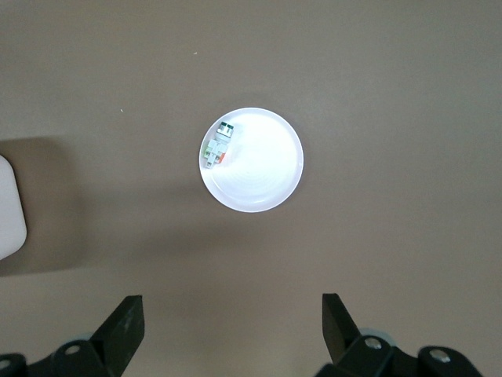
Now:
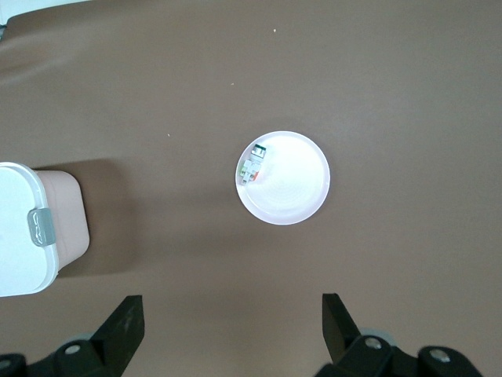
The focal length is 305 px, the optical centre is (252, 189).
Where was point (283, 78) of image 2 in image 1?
[253, 49]
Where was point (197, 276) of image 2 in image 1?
[156, 270]
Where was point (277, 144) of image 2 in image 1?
[245, 122]
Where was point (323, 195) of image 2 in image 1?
[296, 178]
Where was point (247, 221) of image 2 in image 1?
[212, 208]
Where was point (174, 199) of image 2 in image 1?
[129, 184]
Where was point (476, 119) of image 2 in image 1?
[454, 100]
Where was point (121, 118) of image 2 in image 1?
[64, 89]
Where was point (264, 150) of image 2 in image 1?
[231, 128]
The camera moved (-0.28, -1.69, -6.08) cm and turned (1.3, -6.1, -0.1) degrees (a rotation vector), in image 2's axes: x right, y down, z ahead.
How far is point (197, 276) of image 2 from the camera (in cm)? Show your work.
Match in image 1: (156, 270)
Lens distortion: small
Corrected for the turn = (156, 270) rotated by (-1.3, 6.1, 0.1) degrees = (190, 275)
Parallax in x = 190 - 197 = -7 px, too small to triangulate
Depth by eye ~ 65.9 cm
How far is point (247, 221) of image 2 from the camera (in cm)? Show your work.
Match in image 1: (212, 208)
Lens distortion: small
Corrected for the turn = (212, 208) rotated by (-1.3, 6.1, 0.1) degrees = (245, 215)
Parallax in y = 215 - 221 = -6 px, too small to triangulate
Depth by eye ~ 63.1 cm
